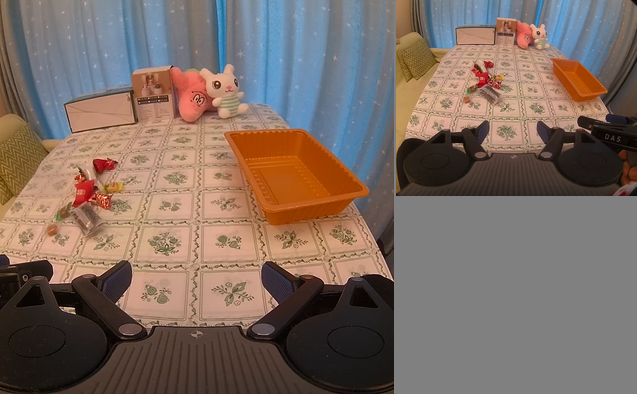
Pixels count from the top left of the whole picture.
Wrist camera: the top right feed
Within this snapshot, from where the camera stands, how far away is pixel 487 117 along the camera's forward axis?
0.32m

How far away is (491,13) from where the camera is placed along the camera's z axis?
0.86 meters

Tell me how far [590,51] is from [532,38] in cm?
67.1

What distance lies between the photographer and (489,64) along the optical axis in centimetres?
49.6

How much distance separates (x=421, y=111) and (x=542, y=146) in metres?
0.40

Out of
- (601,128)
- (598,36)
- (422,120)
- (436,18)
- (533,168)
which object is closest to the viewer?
(533,168)

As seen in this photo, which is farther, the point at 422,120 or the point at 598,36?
the point at 598,36

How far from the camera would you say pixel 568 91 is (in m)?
0.44

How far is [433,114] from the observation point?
0.29 m

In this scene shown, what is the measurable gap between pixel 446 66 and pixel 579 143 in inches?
23.14

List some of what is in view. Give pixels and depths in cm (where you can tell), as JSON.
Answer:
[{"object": "empty orange tray", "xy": [590, 94], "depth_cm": 35.8}, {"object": "white box", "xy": [475, 36], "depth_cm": 65.1}, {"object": "green cushion", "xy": [415, 60]}, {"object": "pink plush", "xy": [524, 38], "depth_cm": 70.2}, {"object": "white bunny plush", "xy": [540, 37], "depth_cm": 68.5}, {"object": "brown candy", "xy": [466, 99], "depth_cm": 34.1}]

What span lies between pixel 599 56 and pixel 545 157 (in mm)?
1335

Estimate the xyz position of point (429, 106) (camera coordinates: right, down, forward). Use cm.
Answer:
(-28.8, 3.8, 30.5)

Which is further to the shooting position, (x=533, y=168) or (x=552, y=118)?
(x=552, y=118)

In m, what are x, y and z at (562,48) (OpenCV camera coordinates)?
(0.492, -0.467, 0.972)

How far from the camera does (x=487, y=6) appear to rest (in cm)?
78.9

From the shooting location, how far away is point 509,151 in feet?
0.84

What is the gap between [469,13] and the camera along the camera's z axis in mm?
814
